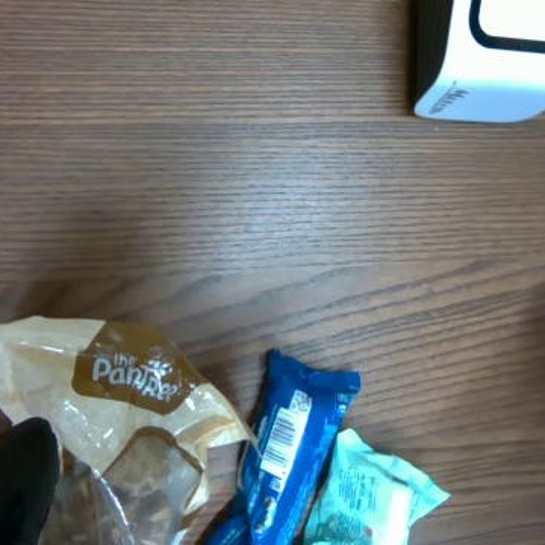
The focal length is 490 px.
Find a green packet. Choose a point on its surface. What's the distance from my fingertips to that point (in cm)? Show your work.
Where the fingertips would meet: pixel (304, 448), depth ≈ 9.5 cm
Green packet: pixel (379, 494), depth ≈ 28.6 cm
Forward = object depth - fingertip depth = 28.6 - 9.5 = 19.1 cm
Right of the fingertips ≈ 4.2 cm
Down from the fingertips ≈ 9.4 cm
Straight-line distance = √(forward² + right² + down²) = √(19.1² + 4.2² + 9.4²) = 21.7 cm
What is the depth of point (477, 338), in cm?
33.9
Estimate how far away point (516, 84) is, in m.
0.28
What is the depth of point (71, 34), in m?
0.28
